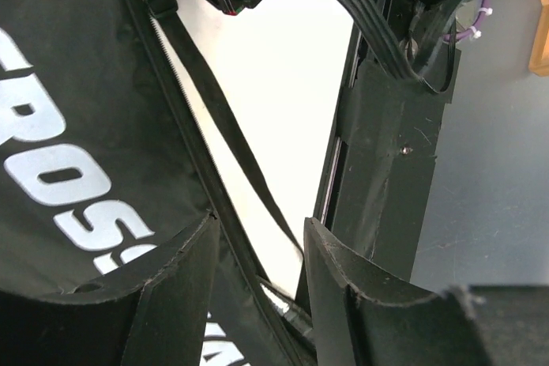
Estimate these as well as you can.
> Guess how far the bag @ (78, 175) is from the lens. No need to be exact.
9 inches
> Sideways, where's the bag @ (78, 175) compared to the fingertips? No need to be exact.
5 inches left
